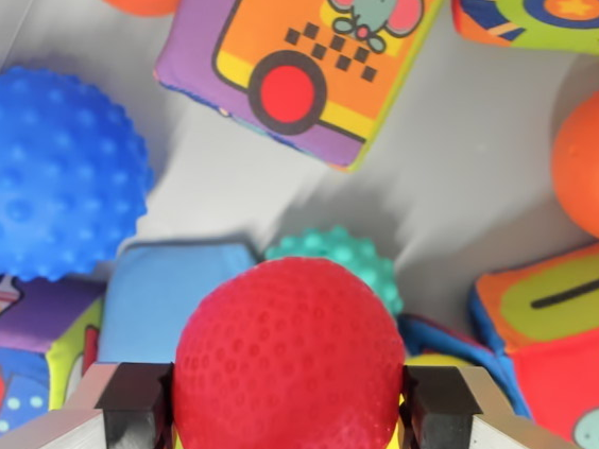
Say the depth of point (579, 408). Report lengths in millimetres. 216 millimetres
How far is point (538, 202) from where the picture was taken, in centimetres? 26.7 centimetres
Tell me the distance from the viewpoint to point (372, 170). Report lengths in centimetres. 26.4 centimetres
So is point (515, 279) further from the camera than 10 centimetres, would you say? yes
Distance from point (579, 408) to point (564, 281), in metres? 0.055 metres
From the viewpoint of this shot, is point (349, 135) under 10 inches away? yes
